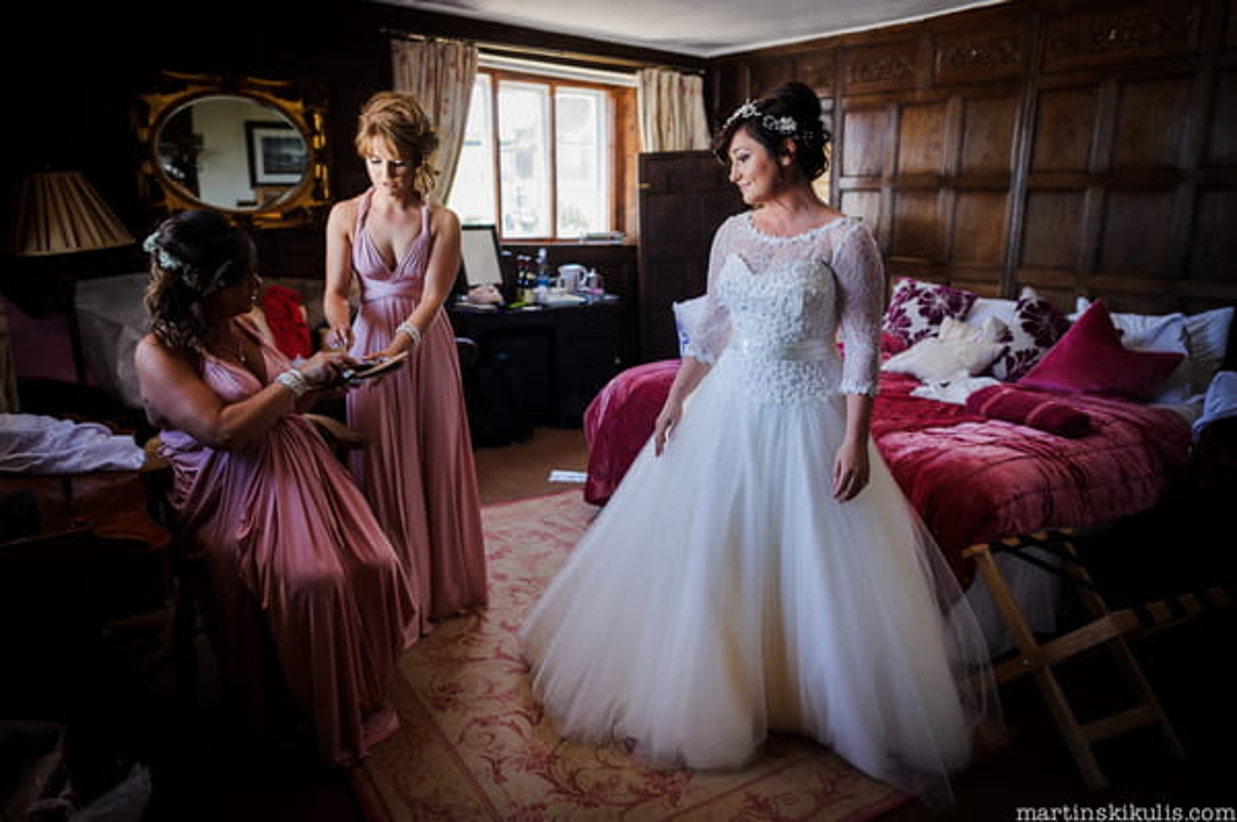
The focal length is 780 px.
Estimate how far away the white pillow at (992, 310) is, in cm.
425.4
